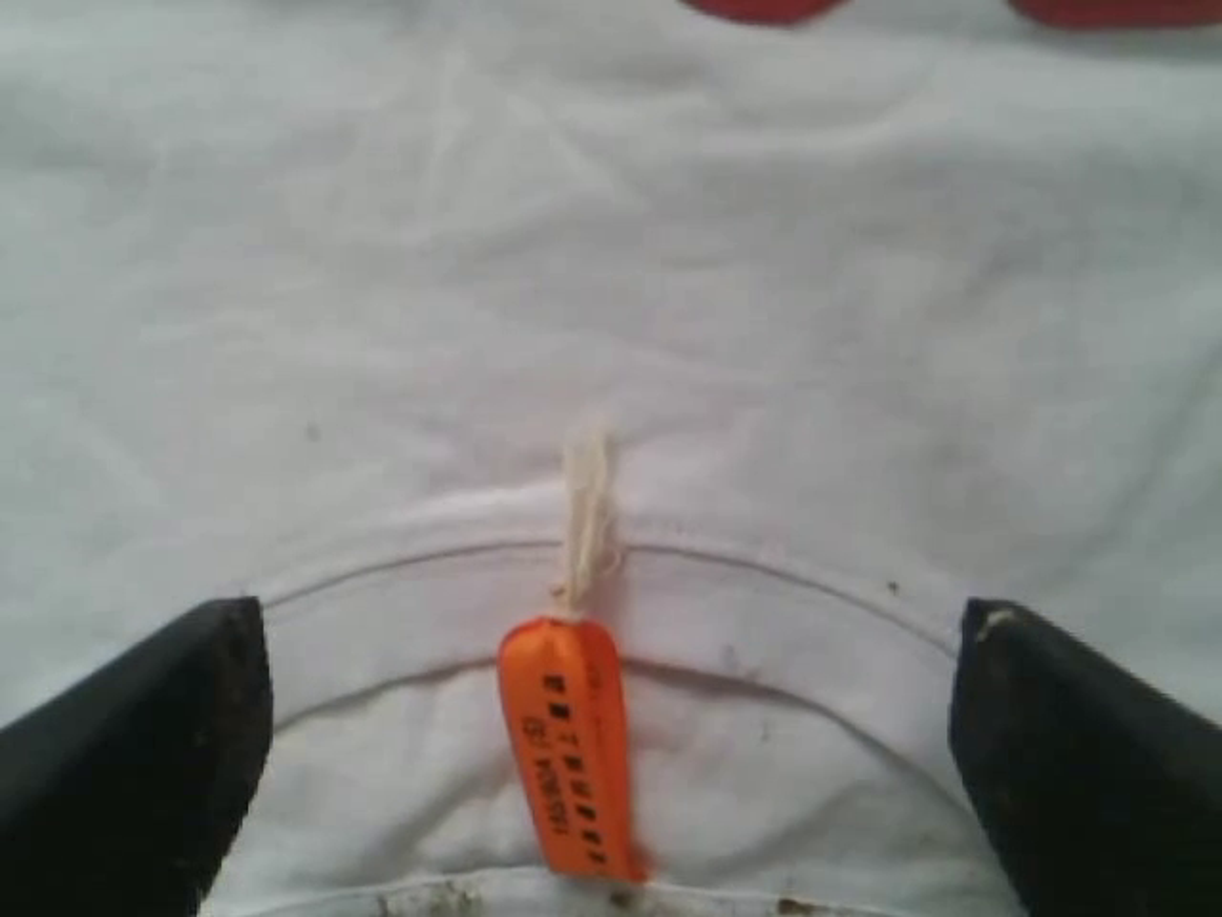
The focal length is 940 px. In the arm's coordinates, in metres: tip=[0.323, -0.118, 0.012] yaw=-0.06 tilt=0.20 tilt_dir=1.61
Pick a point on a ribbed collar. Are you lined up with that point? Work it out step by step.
Ribbed collar: at (764, 640)
Spot straight below the gripper: (621, 596)
Error right in the image: about 0.022 m
Error up in the image: about -0.007 m
Image right, in the arm's axes = (cos(yaw), sin(yaw)) = (cos(-0.06), sin(-0.06)) = (0.998, -0.060)
Image up, in the arm's axes = (-sin(yaw), cos(yaw)) = (0.060, 0.998)
Move = error right * image right + error up * image up = 0.022 * (0.998, -0.060) + (-0.007) * (0.060, 0.998) = (0.022, -0.008) m
Target = tip + move = (0.323, -0.118) + (0.022, -0.008) = (0.345, -0.126) m
Length of the move = sqrt(0.022^2 + (-0.008)^2) = 0.023 m
Lined up (within 0.02 m)? 0.023 >= 0.02, so no
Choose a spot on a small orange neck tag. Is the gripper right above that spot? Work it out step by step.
Small orange neck tag: at (568, 747)
Spot straight below the gripper: (621, 596)
Error right in the image: about -0.007 m
Error up in the image: about -0.015 m
Image right, in the arm's axes = (cos(yaw), sin(yaw)) = (cos(-0.06), sin(-0.06)) = (0.998, -0.060)
Image up, in the arm's axes = (-sin(yaw), cos(yaw)) = (0.060, 0.998)
Move = error right * image right + error up * image up = -0.007 * (0.998, -0.060) + (-0.015) * (0.060, 0.998) = (-0.008, -0.015) m
Target = tip + move = (0.323, -0.118) + (-0.008, -0.015) = (0.315, -0.133) m
Length of the move = sqrt((-0.008)^2 + (-0.015)^2) = 0.017 m
Lined up (within 0.02 m)? 0.017 < 0.02, so yes
